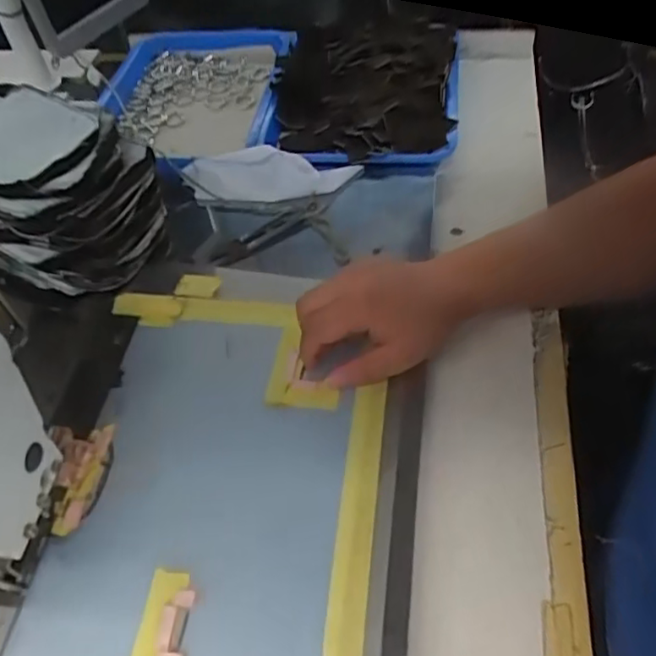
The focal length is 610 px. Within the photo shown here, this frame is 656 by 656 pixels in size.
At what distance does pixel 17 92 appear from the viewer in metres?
0.528

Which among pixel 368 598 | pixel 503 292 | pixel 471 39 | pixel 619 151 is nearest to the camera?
pixel 368 598

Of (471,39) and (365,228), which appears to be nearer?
(365,228)

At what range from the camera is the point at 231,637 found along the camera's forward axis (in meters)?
0.392

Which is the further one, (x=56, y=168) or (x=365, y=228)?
(x=365, y=228)

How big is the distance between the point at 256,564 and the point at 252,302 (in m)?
0.230

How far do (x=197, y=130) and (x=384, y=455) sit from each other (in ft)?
1.714

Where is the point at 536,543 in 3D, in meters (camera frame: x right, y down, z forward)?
(0.145, 0.150, 0.425)

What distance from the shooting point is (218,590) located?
0.409m

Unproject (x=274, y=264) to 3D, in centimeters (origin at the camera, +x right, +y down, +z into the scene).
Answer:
(-5.0, -5.9, 57.0)

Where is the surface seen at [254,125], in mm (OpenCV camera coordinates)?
(-84, -232, 703)

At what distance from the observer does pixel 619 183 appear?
485mm

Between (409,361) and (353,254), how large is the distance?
0.150 m

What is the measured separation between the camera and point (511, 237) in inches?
19.07

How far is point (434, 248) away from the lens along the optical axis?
60.4 cm

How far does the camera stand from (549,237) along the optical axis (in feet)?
1.559

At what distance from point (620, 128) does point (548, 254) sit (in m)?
0.479

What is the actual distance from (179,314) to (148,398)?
9.0 cm

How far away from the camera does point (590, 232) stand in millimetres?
472

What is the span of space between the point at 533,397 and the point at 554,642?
18.6cm

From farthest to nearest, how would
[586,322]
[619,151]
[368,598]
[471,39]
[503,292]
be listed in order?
1. [619,151]
2. [471,39]
3. [586,322]
4. [503,292]
5. [368,598]

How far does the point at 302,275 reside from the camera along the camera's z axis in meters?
0.566

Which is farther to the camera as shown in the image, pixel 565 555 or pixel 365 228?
pixel 365 228
